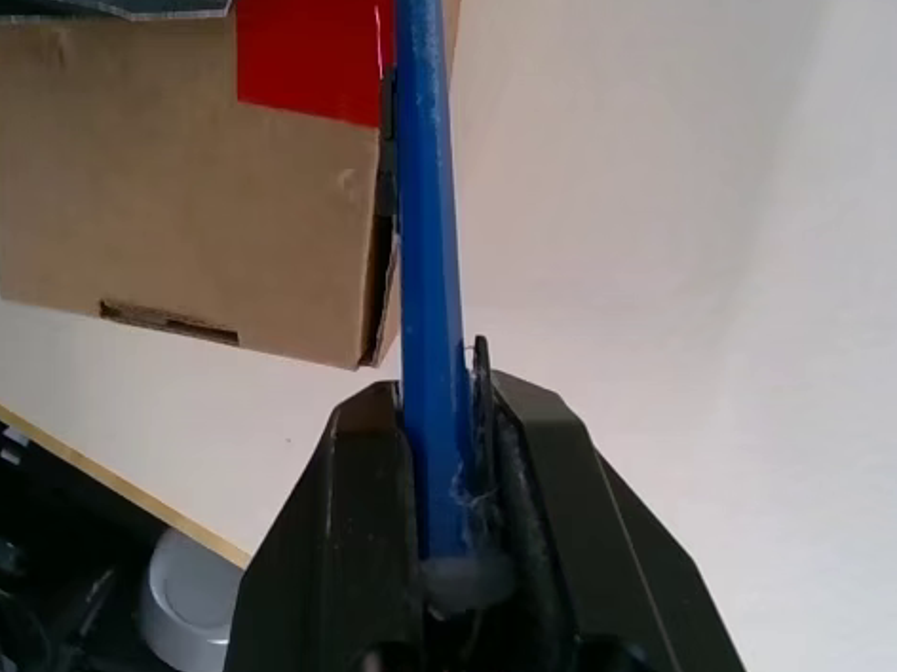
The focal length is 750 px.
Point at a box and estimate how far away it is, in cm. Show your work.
Position in the image: (166, 204)
Edge pixels: (184, 22), (189, 335)
Span in pixels = √((189 - 184)² + (335 - 22)²) = 313 px
Real span ≈ 5.6 cm
Depth = focal length × real span / span in pixels = 750 × 5.6 / 313 = 13.4 cm
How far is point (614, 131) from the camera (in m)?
0.197
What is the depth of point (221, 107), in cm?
12.9
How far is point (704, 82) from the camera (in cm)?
18.9
